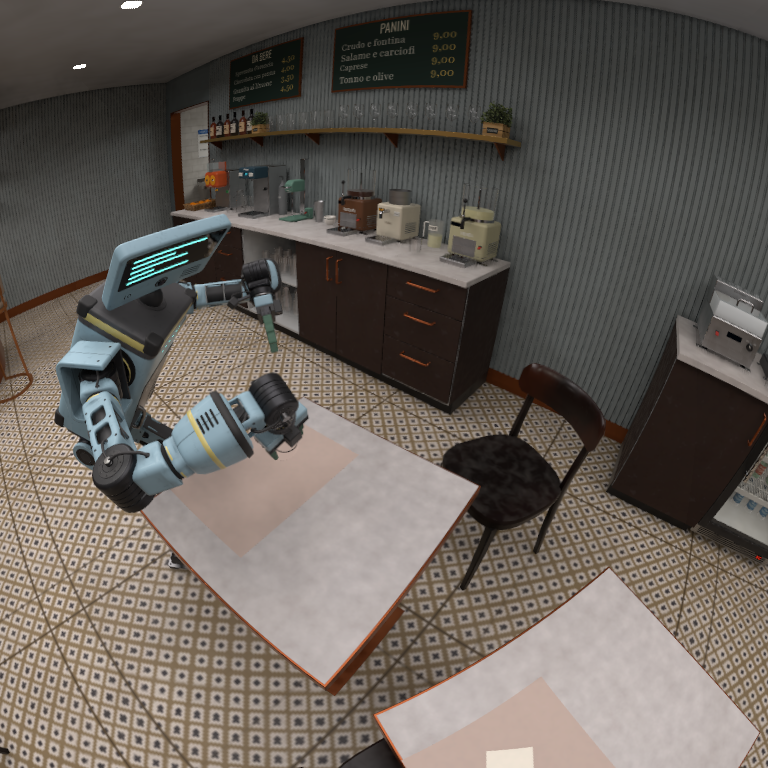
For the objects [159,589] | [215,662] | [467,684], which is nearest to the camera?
[467,684]

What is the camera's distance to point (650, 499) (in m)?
1.682

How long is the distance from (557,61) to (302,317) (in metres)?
2.388

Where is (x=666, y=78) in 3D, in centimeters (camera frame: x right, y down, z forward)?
(141.1, -152.6, 121.1)

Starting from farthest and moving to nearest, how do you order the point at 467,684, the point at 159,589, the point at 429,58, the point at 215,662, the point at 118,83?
1. the point at 118,83
2. the point at 429,58
3. the point at 159,589
4. the point at 215,662
5. the point at 467,684

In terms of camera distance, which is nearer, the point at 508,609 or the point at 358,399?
the point at 508,609

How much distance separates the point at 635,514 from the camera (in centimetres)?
178.2

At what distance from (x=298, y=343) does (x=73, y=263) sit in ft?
11.977

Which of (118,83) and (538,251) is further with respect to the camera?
(118,83)

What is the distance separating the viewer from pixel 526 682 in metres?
0.559

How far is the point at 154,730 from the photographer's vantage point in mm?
838

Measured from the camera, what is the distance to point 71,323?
3.264m

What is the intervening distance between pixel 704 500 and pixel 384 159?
9.387 feet

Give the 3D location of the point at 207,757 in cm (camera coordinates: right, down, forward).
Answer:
(-58.2, 123.1, 80.7)

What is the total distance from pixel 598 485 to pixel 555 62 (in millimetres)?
2369

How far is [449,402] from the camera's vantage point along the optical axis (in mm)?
2331

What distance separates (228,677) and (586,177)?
2.803 metres

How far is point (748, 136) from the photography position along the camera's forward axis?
107.7 centimetres

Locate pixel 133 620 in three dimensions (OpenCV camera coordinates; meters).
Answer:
(-1.004, 0.947, 1.179)

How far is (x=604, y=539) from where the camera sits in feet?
5.450

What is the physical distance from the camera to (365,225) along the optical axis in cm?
257.3

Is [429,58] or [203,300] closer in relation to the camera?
[203,300]

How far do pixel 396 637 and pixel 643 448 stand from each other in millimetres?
1403
